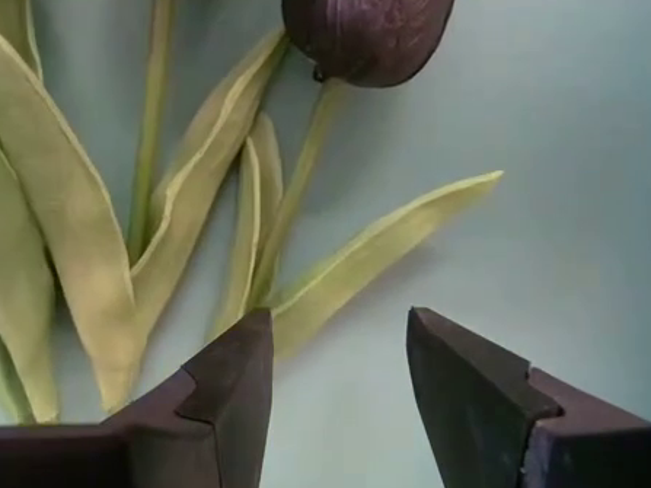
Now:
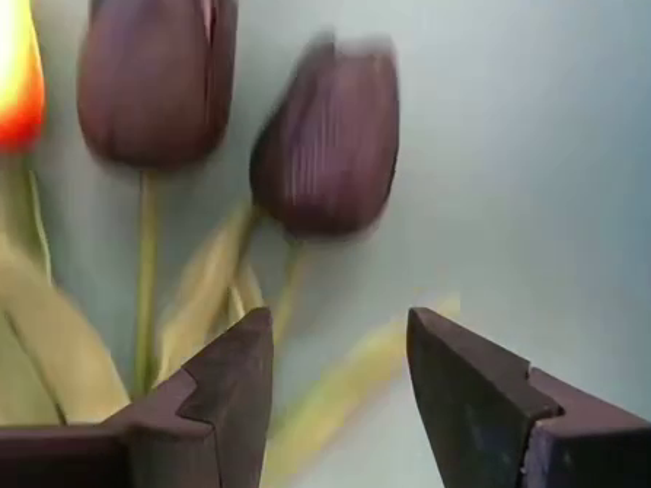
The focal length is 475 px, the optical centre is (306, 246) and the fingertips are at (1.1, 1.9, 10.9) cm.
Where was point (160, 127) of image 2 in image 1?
out of view
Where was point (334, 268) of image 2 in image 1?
[365, 117]
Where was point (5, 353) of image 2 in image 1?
out of view
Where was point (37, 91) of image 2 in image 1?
out of view
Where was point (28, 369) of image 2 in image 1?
[13, 189]
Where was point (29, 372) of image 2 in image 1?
[14, 193]
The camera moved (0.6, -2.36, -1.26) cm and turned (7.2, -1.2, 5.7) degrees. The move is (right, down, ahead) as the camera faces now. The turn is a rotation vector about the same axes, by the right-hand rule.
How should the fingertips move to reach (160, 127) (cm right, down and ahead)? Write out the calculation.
In image 1: out of view, so can't triangulate
Depth by eye: about 9.2 cm
Right of the camera = (x - centre x) * depth / focal length = (160 - 306) * 9.2 / 475 = -2.8 cm
Down from the camera = (y - centre y) * depth / focal length = (127 - 246) * 9.2 / 475 = -2.3 cm
Offset = (right, down, depth) - fingertips = (-2.8, -2.3, 9.2) - (1.1, 1.9, 10.9) = (-3.9, -4.2, -1.7) cm
Between the fingers? no
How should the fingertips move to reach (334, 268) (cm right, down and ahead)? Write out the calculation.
In image 1: (365, 117)
Lens distortion: small
Corrected for the turn = (365, 117) rotated by (-7.2, 1.2, -5.7) degrees = (364, 173)
Shift in y = 173 - 268 = -95 px
Pixels from centre = 173 - 246 = -73 px
Depth = (focal length * move down - pixels from centre * move ahead) / shift = (475 * (-2.36) - (-73) * (-1.26)) / (-95) = (-1121 - 91.98) / (-95) = -1212.98 / (-95) = 12.8 cm
Right of the camera = (x - centre x) * depth / focal length = (334 - 306) * 12.8 / 475 = 0.8 cm
Down from the camera = (y - centre y) * depth / focal length = (268 - 246) * 12.8 / 475 = 0.6 cm
Offset = (right, down, depth) - fingertips = (0.8, 0.6, 12.8) - (1.1, 1.9, 10.9) = (-0.3, -1.3, 1.9) cm
Between the fingers? no
